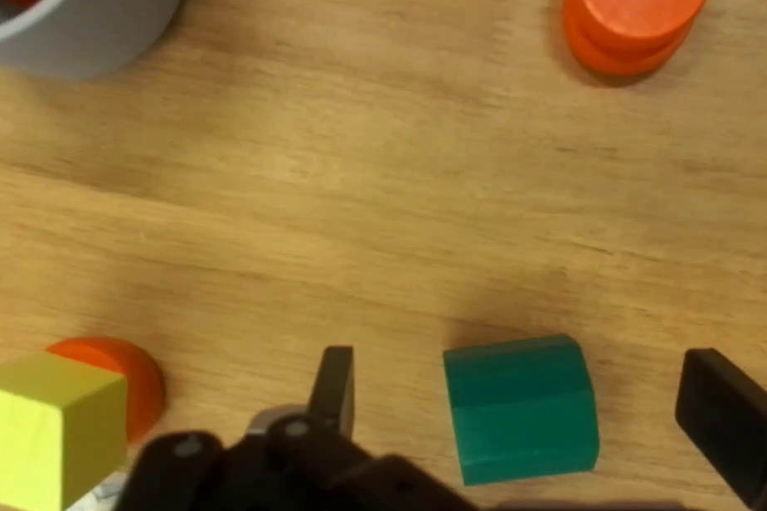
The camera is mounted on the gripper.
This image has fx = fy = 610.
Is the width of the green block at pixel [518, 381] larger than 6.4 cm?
No.

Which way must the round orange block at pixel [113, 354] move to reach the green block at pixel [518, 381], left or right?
Right.

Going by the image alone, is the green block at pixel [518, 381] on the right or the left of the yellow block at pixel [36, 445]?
Right.

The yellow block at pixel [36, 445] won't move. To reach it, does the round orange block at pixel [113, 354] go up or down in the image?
Down.

